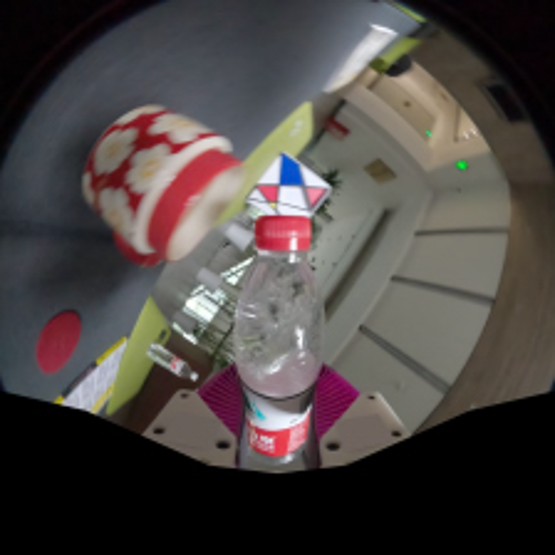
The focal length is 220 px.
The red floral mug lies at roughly 8.2 cm from the camera.
